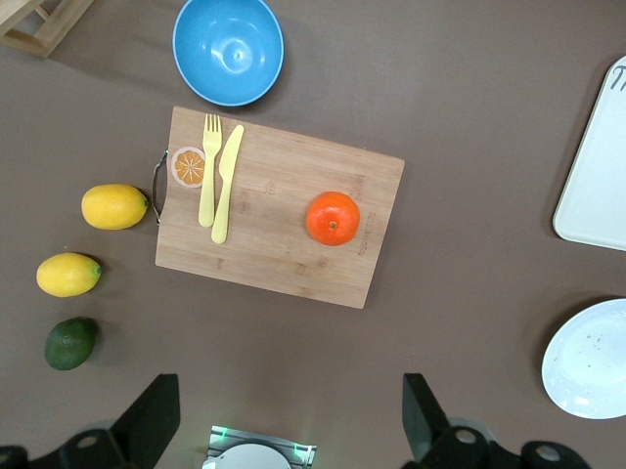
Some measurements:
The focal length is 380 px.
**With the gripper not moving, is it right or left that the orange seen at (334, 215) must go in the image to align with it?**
left

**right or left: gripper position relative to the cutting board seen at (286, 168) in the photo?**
right

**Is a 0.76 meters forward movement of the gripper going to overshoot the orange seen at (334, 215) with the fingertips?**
yes

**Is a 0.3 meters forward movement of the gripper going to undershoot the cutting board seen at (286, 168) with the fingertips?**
yes

